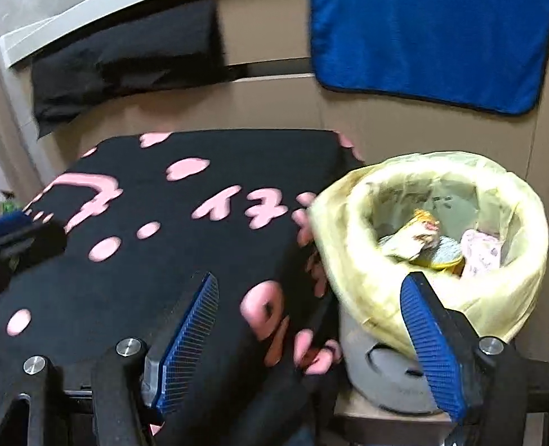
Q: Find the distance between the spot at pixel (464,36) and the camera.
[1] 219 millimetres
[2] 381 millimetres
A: 2
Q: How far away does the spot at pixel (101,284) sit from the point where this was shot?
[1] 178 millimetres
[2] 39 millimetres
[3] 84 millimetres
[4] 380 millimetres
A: 4
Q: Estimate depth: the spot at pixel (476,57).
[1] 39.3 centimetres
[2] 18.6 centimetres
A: 1
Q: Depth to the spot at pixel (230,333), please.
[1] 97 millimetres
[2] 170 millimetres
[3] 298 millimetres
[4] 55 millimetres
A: 3
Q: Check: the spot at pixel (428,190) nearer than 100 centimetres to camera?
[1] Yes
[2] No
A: 1
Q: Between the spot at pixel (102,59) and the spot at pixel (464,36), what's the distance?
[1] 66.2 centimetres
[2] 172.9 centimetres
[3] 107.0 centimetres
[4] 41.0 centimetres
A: 1
